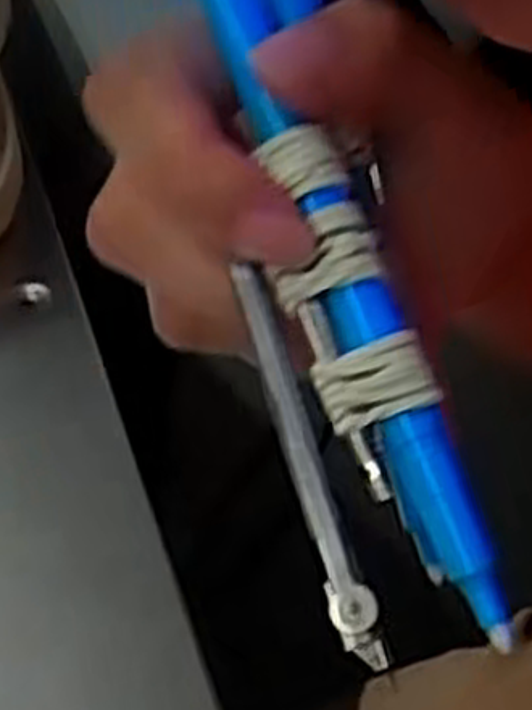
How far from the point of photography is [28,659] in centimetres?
41.2

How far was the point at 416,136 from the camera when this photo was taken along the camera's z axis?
21.8 centimetres

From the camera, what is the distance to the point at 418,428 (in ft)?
0.609

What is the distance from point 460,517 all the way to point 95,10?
0.552m

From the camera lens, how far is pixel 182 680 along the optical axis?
407mm

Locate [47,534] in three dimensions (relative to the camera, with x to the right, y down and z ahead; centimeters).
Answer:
(-7.6, 6.2, 44.8)

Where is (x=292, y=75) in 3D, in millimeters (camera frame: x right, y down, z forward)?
(4, -44, 191)

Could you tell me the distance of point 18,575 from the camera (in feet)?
1.430

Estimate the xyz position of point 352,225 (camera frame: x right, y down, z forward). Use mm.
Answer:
(14, -21, 193)

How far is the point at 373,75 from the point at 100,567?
0.277 meters

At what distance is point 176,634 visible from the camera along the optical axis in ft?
1.369

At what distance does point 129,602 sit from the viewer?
425 millimetres

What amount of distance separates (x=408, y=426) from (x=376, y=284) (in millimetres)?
23

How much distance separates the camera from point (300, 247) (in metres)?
0.189

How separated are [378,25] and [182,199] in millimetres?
44

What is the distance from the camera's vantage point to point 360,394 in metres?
0.187
